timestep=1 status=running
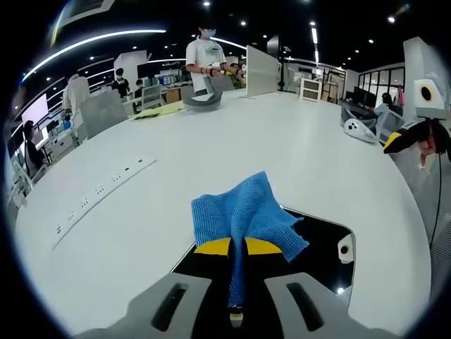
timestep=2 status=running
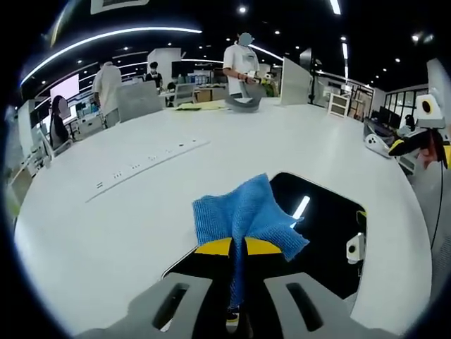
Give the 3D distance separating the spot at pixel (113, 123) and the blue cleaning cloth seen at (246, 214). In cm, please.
217.5 cm
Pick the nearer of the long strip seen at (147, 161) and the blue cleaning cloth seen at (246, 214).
the blue cleaning cloth
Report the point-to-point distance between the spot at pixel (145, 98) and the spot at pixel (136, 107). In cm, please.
13.3 cm
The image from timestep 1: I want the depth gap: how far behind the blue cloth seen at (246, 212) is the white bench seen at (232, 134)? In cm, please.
21.9 cm
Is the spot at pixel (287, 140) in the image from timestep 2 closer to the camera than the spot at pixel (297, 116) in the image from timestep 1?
yes
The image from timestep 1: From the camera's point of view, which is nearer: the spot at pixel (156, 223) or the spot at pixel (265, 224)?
the spot at pixel (265, 224)
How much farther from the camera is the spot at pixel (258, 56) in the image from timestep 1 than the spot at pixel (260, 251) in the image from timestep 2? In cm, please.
71.3 cm
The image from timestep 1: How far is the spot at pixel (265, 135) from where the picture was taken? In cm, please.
34.4 cm
